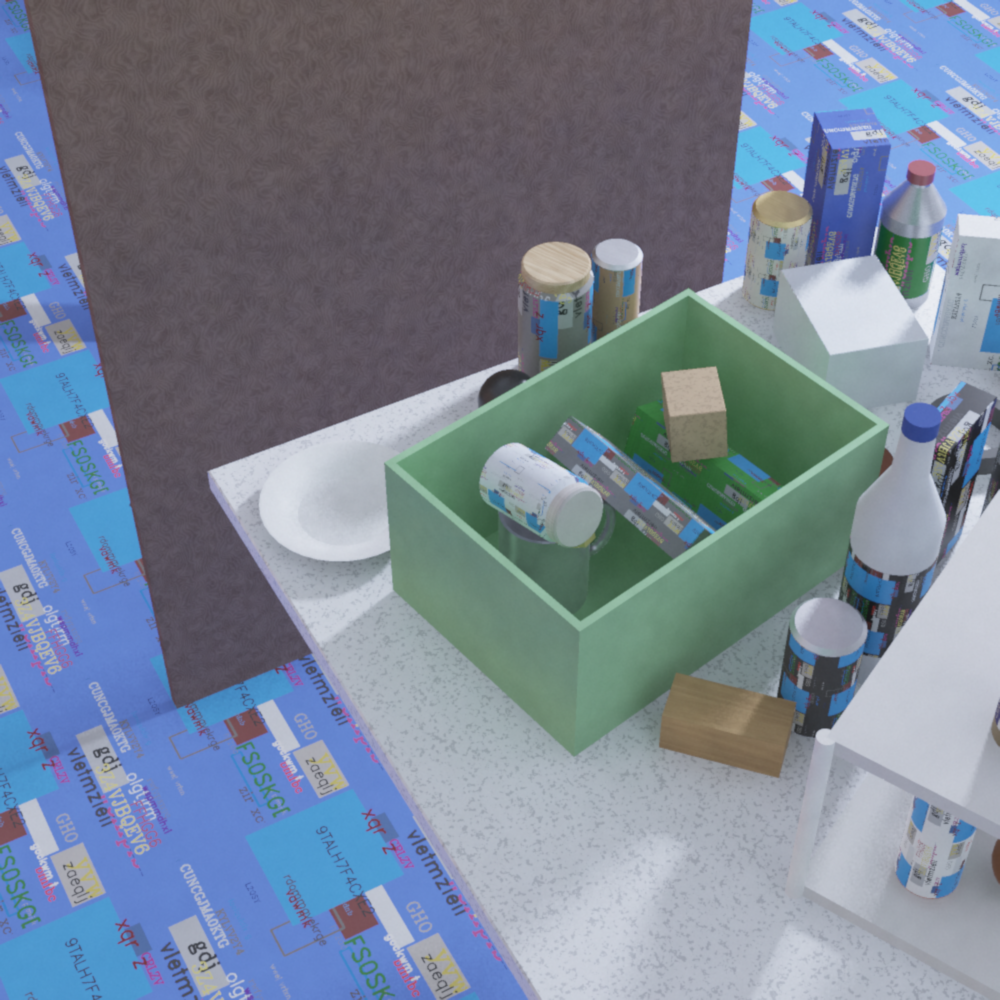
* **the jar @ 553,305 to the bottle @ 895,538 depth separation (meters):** 0.32
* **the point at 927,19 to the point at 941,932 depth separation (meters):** 2.44
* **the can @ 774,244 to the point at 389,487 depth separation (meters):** 0.33
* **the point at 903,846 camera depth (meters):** 1.45
